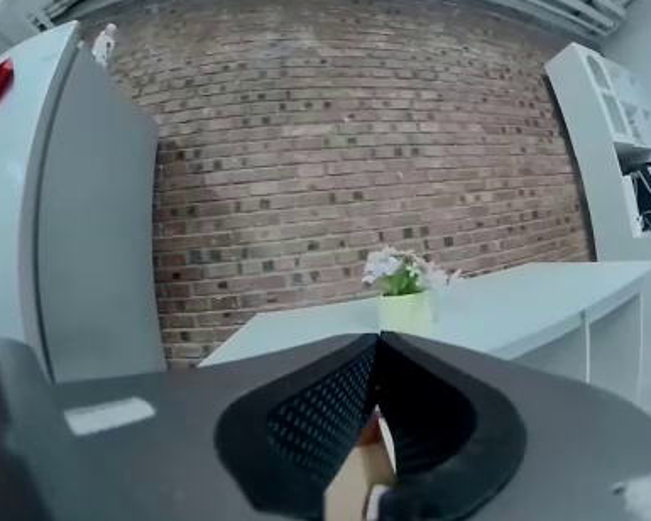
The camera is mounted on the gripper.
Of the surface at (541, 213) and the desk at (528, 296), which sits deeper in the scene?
The surface at (541, 213).
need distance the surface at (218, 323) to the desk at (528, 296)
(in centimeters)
100.9cm.
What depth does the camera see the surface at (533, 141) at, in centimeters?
96.2cm.
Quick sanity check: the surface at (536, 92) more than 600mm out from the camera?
Yes.
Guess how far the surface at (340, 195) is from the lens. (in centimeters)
95.9cm.
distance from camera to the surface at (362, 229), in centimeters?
96.2cm.
